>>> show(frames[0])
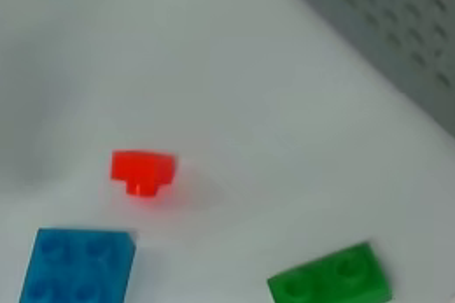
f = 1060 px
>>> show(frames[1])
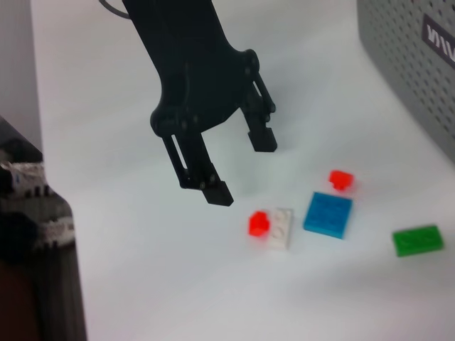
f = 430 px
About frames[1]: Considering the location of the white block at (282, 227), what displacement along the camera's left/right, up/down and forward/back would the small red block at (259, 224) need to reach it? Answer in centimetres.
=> 1.8 centimeters to the right, 0.3 centimeters down, 0.2 centimeters forward
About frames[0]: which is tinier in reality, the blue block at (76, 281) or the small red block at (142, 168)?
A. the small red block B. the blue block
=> A.
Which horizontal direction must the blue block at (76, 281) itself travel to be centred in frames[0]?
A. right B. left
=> A.
